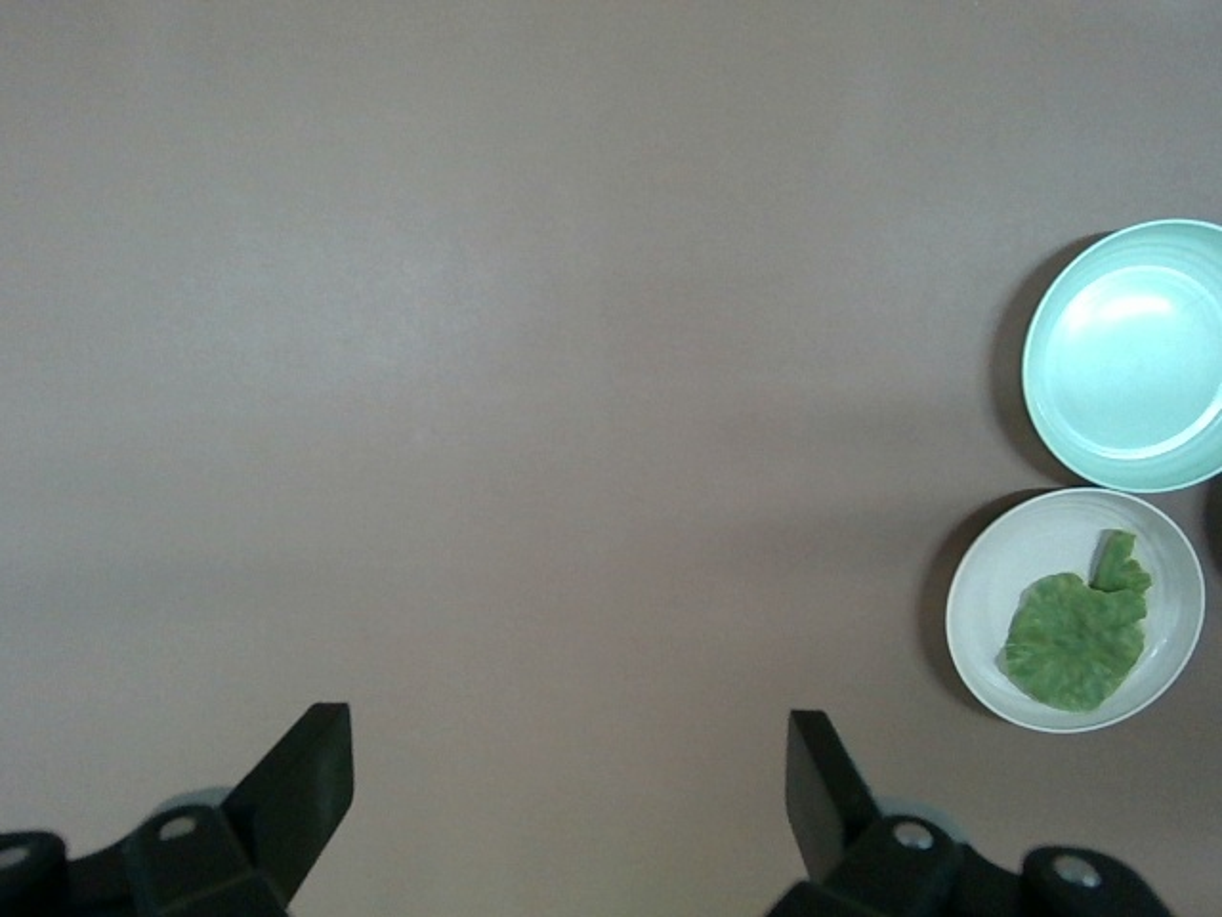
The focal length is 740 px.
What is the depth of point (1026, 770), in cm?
61.3
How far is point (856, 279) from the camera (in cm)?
55.5
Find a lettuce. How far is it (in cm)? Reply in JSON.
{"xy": [1081, 640], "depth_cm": 58.2}
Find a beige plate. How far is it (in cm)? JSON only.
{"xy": [993, 593], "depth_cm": 58.2}
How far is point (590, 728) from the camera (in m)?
0.613
